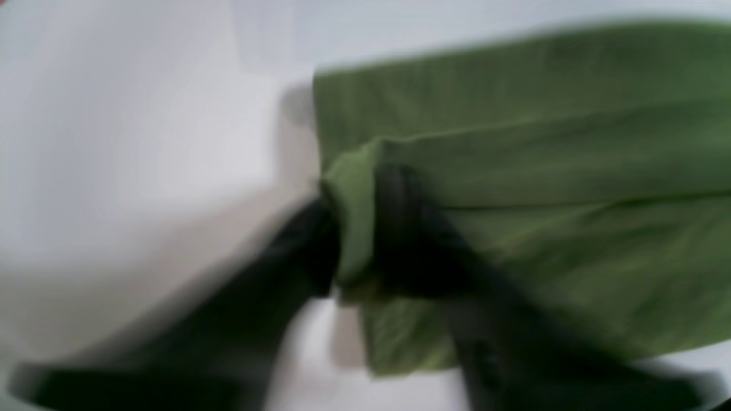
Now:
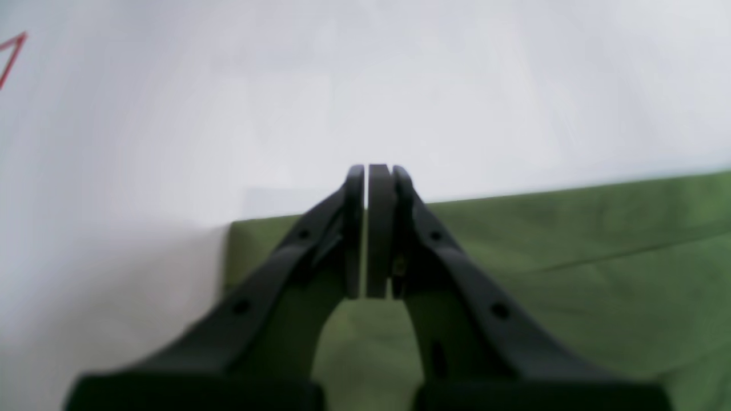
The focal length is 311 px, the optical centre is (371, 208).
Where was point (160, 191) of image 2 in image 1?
out of view
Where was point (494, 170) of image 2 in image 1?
out of view
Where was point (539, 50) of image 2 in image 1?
out of view
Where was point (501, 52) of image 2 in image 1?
out of view
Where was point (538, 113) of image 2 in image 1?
out of view
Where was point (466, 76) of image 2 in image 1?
out of view
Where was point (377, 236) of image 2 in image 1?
moved
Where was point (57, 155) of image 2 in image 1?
out of view
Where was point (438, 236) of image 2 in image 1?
on the gripper
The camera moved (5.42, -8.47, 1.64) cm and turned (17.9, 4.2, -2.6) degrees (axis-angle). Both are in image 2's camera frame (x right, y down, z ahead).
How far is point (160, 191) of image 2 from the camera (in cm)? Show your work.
Same point in image 1: out of view, so can't triangulate
Depth ≈ 19.4 cm
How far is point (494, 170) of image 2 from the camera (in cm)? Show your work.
Same point in image 1: out of view, so can't triangulate
Depth ≈ 18.8 cm
